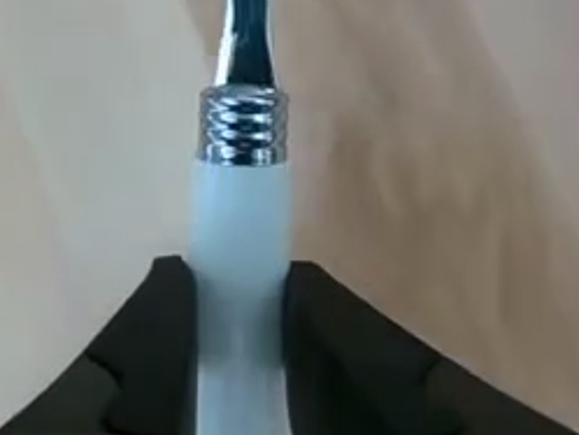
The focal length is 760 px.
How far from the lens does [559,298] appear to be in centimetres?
13.6

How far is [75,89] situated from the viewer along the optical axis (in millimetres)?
148

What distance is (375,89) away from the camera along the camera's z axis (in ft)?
0.46

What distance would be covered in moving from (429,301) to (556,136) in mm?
35

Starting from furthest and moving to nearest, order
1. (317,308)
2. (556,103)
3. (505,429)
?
(556,103) > (317,308) > (505,429)

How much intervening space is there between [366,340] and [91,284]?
82 millimetres

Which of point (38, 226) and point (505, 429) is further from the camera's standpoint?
point (38, 226)

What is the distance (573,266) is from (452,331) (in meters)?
0.02

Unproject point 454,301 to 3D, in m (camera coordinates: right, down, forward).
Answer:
(0.028, 0.014, 0.139)

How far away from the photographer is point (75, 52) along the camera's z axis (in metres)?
0.15

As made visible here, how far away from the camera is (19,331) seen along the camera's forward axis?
0.15 m

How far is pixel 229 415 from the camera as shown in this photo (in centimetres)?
10.4

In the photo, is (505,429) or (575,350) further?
(575,350)

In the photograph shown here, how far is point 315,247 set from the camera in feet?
0.47

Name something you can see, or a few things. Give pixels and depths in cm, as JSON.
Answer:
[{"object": "white-handled silver fork", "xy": [238, 89], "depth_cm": 9.5}]

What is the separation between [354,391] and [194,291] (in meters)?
0.03

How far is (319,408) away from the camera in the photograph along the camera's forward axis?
8.6 centimetres

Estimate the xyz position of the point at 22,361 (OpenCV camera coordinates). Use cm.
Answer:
(-5.6, 3.0, 15.3)
